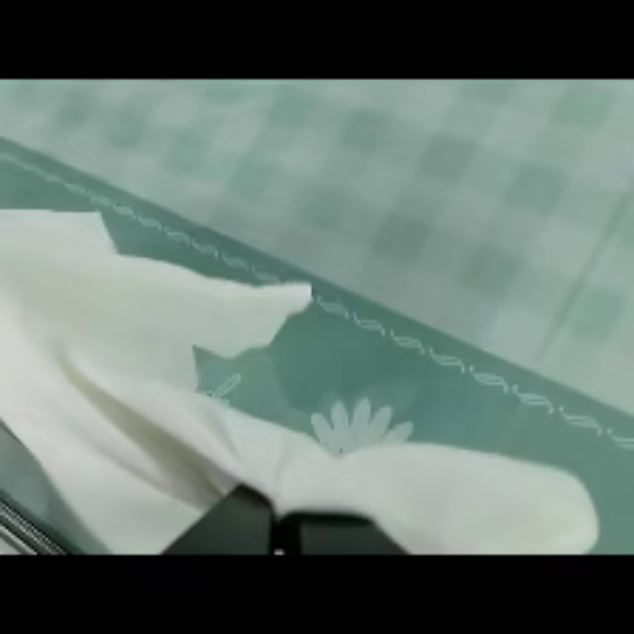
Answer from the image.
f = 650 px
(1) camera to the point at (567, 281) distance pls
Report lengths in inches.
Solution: 20.0 in or so.
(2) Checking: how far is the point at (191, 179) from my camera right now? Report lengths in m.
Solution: 0.616 m.
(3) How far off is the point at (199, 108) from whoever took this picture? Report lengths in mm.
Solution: The point at (199, 108) sits about 640 mm away.
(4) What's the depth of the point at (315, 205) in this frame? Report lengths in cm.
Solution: The camera is 58.8 cm from the point at (315, 205).
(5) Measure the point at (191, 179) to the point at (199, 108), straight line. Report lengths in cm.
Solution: I'd say 8.0 cm.
